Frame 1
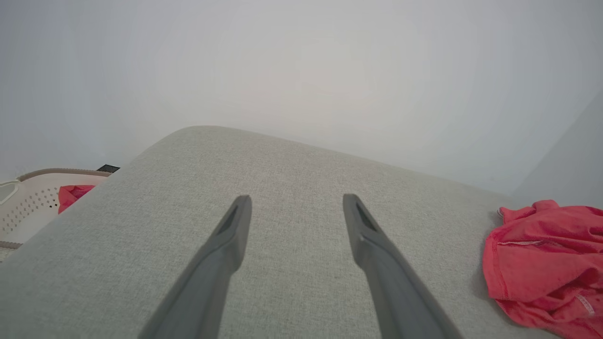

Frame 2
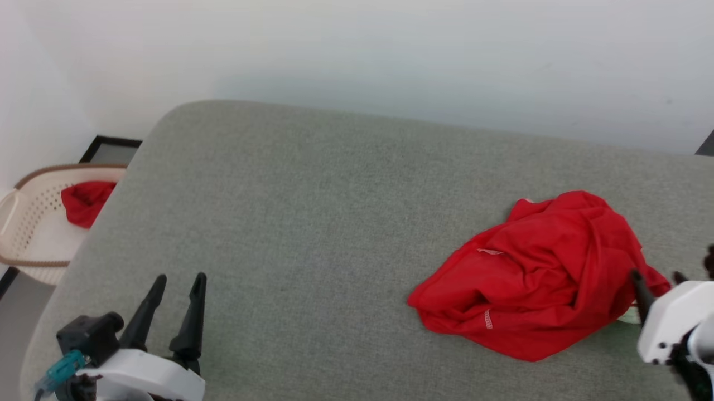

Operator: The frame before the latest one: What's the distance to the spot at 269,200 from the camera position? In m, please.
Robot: about 0.298 meters
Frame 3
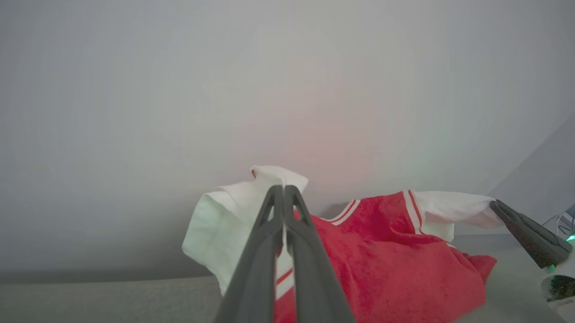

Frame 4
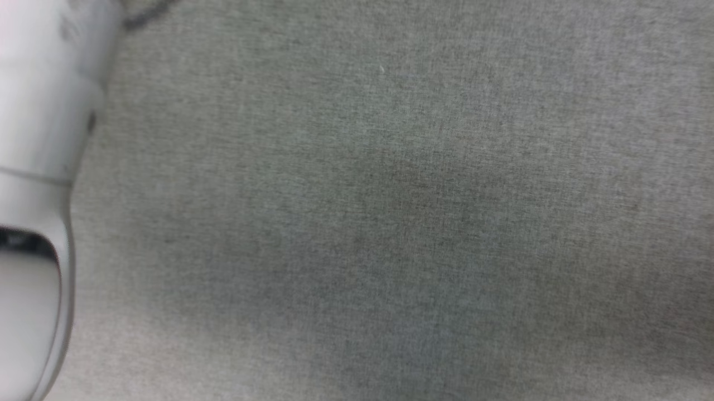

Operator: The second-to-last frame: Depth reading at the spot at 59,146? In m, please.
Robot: about 0.194 meters
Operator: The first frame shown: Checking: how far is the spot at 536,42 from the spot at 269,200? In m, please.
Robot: about 0.705 meters
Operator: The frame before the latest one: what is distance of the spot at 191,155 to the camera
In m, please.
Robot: about 0.213 meters
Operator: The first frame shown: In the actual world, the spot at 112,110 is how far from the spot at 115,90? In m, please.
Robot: about 0.072 meters
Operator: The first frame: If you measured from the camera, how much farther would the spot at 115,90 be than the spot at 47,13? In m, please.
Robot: about 0.156 meters
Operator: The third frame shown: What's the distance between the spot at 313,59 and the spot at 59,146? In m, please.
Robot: about 0.247 meters
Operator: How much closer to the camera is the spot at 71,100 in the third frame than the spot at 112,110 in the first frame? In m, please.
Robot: 0.486 meters
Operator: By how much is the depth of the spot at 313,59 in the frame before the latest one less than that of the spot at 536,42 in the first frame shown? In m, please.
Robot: 0.298 meters
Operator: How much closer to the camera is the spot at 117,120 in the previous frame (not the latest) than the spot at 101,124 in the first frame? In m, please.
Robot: 0.503 meters
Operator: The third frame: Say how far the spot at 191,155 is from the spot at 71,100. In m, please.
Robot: about 0.105 meters
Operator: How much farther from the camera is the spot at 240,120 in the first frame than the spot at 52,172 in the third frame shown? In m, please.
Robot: 0.449 meters
